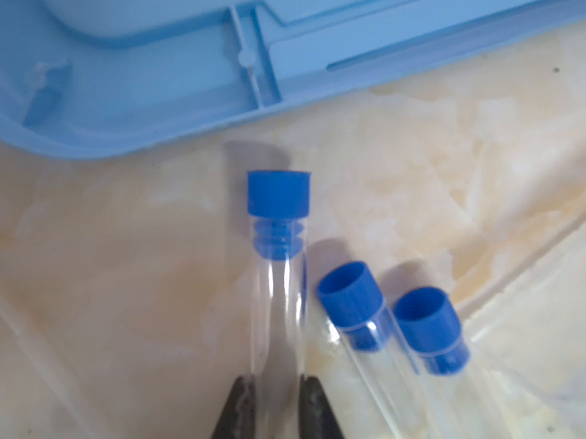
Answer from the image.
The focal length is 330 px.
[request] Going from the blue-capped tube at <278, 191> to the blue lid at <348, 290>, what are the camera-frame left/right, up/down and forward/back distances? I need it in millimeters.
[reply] Right: 18 millimetres; down: 24 millimetres; forward: 5 millimetres.
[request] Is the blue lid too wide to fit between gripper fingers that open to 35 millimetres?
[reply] No.
